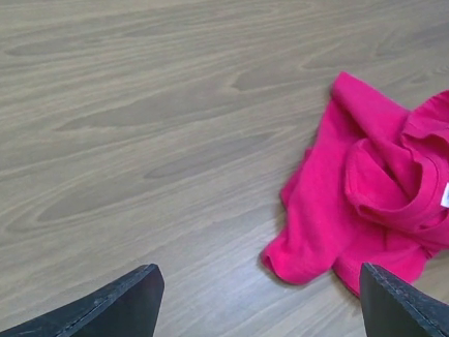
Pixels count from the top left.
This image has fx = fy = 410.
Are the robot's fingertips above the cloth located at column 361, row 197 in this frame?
No.
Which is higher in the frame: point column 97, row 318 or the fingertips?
The fingertips.
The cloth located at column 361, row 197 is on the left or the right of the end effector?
Right.
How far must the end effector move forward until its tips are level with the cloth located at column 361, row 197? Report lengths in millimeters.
202 mm.
